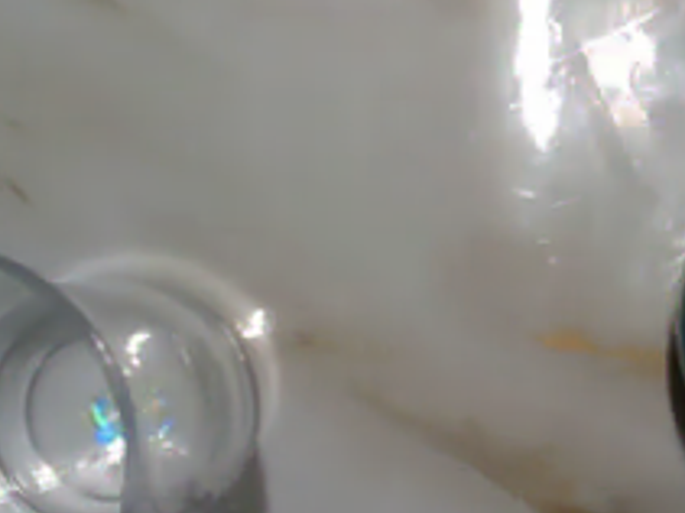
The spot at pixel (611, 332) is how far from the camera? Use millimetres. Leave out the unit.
415
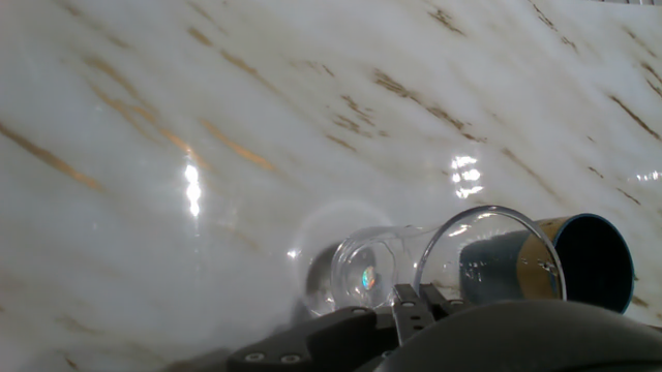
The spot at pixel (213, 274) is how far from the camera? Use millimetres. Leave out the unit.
342
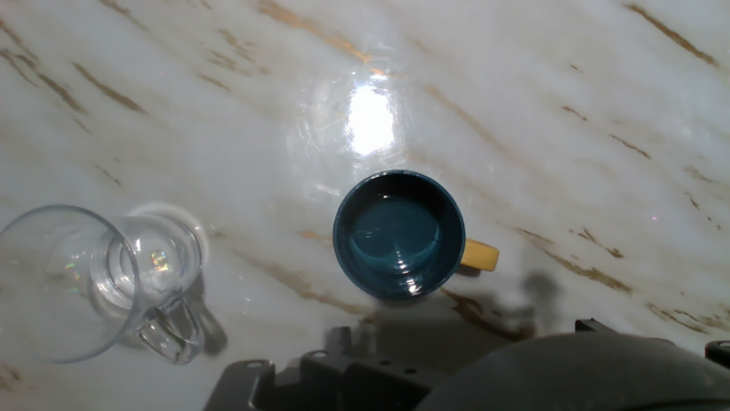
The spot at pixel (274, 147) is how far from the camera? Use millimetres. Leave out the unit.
425
